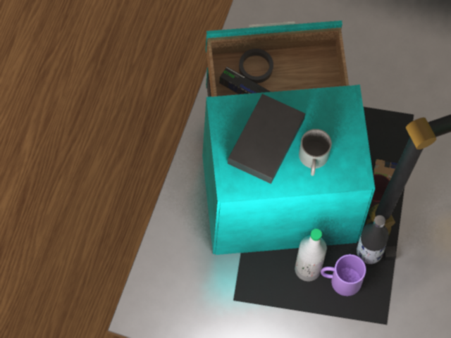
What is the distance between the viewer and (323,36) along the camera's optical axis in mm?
5464

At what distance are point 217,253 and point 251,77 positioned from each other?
0.526 meters

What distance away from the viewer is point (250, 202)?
521.2 cm

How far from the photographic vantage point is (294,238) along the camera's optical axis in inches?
217.64

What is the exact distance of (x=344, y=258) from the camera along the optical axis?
550.5 centimetres

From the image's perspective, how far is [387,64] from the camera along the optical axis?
5839 mm

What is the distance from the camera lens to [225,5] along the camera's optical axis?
22.031 ft

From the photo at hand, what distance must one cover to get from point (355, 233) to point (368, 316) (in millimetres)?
242

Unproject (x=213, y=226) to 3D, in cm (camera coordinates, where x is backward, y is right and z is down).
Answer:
(-547.7, -3.5, 16.3)

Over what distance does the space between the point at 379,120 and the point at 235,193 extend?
74.2 centimetres

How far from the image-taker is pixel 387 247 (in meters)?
5.588

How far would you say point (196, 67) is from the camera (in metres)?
6.624

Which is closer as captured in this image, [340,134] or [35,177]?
[340,134]

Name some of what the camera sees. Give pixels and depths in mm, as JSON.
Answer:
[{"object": "box", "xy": [266, 139], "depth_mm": 5219}]

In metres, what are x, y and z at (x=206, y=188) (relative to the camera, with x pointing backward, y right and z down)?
(-5.655, -0.057, 0.057)

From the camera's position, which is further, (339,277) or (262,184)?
(339,277)

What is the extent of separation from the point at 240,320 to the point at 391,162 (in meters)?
0.657

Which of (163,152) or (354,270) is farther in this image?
(163,152)
